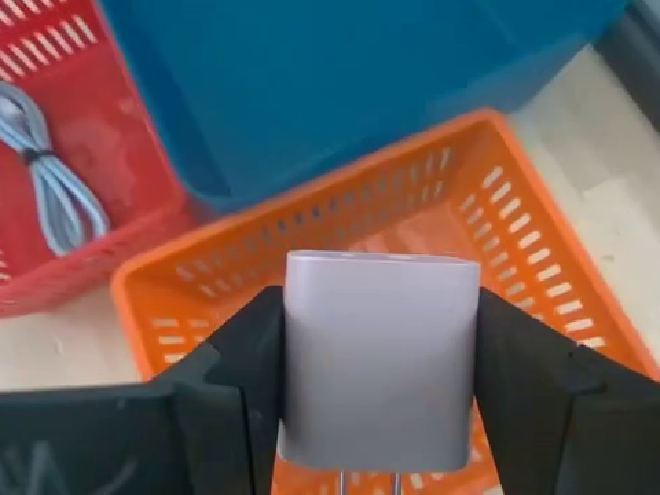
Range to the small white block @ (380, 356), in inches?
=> 3.5 in
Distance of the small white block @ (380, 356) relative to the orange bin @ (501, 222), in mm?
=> 108 mm
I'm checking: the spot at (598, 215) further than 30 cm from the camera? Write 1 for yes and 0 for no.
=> 0
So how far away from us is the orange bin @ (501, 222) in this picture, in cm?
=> 17.4 cm
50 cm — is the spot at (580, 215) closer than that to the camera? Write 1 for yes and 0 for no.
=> 1
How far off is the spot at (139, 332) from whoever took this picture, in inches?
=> 5.8 in
